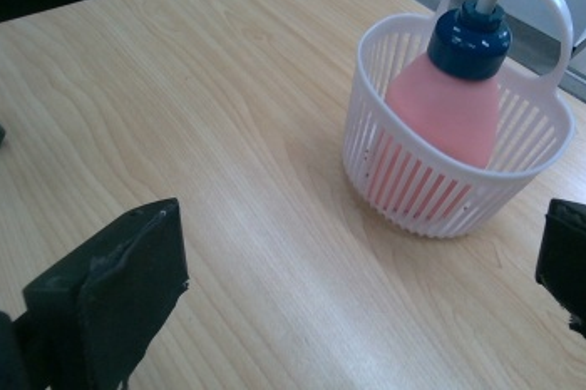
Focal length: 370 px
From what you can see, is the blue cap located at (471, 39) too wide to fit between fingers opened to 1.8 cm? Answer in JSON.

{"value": true}

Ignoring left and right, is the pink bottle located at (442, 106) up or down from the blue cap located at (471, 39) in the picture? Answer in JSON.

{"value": "down"}

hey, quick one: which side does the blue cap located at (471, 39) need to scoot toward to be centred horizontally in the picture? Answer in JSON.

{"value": "left"}

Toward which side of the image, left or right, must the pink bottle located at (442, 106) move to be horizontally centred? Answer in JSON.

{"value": "left"}

